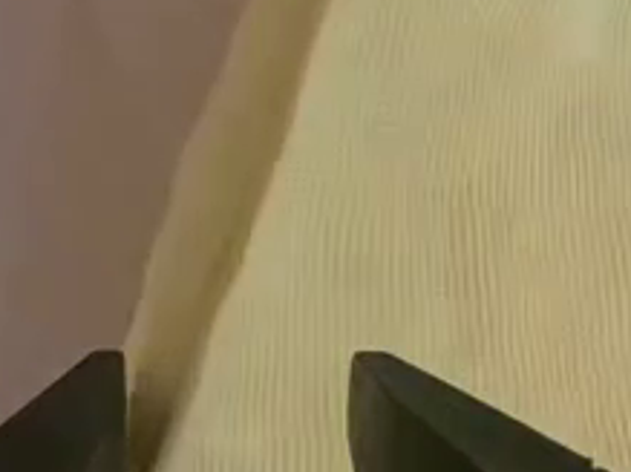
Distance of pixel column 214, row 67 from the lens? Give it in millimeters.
162 mm

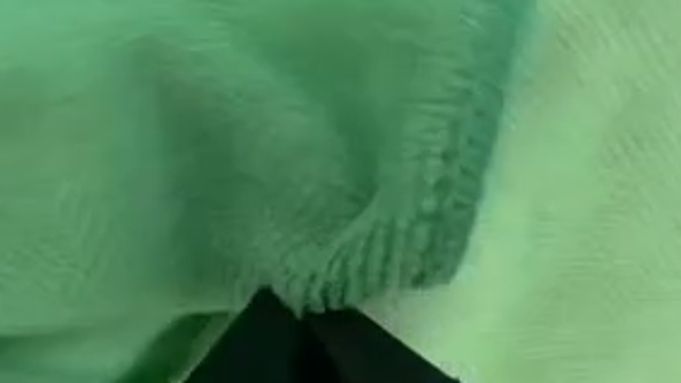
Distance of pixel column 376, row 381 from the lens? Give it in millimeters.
77 mm

